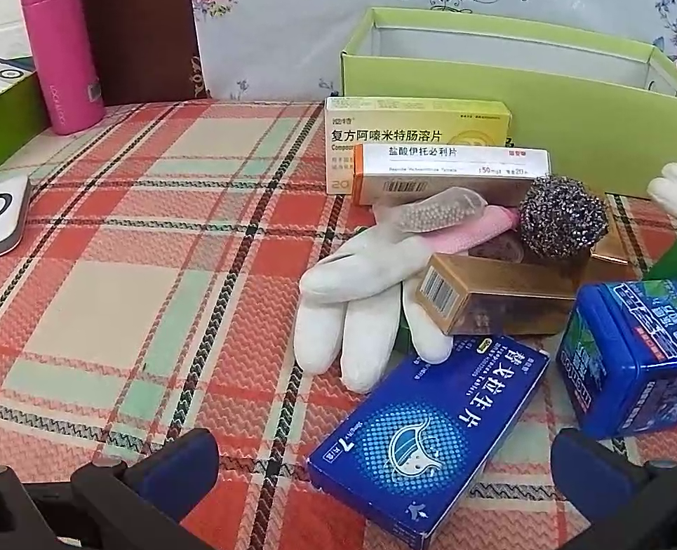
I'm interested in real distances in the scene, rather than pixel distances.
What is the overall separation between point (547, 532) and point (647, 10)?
470 millimetres

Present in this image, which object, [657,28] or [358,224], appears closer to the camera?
[358,224]

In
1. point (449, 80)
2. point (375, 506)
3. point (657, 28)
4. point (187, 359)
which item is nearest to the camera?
point (375, 506)

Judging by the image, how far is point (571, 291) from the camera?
0.25 metres

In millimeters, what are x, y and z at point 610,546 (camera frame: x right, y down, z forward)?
(39, 40, 62)

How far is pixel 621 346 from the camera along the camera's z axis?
0.607 ft

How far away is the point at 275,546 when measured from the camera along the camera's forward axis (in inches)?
7.20

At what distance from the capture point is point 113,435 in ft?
0.73

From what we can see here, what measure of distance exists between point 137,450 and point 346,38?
0.41 meters

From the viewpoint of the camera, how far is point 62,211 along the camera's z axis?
366mm

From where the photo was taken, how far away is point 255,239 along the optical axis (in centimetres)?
33.1

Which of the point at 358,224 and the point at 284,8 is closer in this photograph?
the point at 358,224

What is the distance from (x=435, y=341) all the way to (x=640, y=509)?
0.511 ft

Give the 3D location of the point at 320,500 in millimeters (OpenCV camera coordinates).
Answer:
(-8, 92, 199)

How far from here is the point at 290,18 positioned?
1.524 ft

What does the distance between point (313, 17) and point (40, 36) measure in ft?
0.92

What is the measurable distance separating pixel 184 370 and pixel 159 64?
15.69 inches

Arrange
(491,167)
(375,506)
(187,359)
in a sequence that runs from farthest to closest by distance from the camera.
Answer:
(491,167) → (187,359) → (375,506)

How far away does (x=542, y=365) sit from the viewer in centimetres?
22.5

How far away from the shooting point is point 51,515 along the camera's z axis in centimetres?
8.1

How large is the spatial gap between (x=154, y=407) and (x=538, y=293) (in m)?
0.19

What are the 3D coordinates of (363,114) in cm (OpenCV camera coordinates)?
(1.4, -10.2, 32.1)

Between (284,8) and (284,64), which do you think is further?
(284,64)
